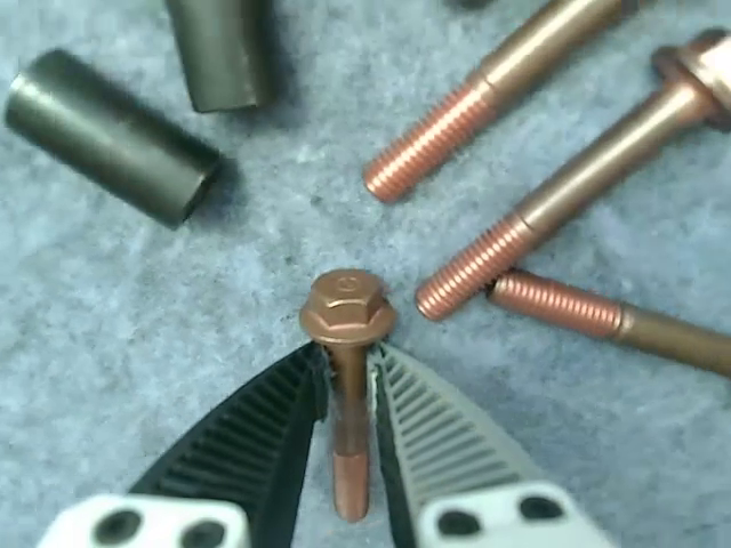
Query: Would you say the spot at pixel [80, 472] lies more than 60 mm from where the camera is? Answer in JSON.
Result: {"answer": true}
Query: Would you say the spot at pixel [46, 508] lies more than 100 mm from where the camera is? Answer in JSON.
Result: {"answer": true}
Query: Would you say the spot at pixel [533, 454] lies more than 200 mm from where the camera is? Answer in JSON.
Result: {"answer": false}
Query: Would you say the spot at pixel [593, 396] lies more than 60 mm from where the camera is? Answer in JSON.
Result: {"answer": true}
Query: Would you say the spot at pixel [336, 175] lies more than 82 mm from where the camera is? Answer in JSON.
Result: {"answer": true}
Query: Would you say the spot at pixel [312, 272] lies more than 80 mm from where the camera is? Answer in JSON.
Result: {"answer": true}
